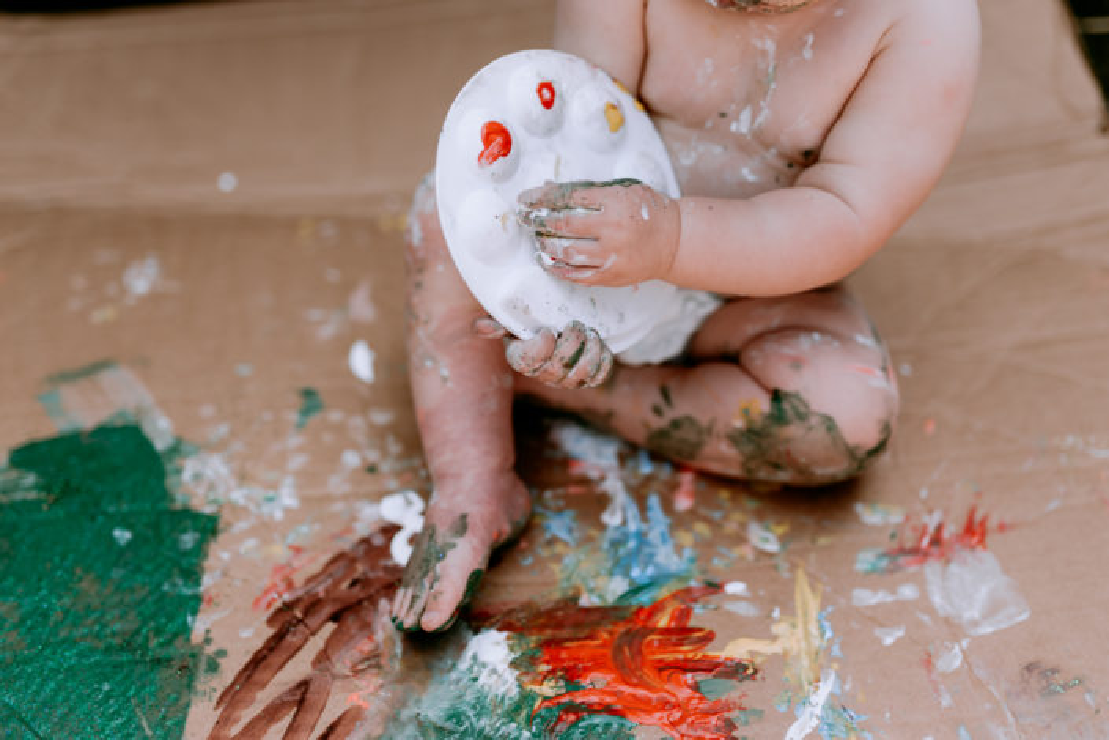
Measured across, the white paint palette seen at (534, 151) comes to 0.166 metres.
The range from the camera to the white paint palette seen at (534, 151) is 1.073 metres.
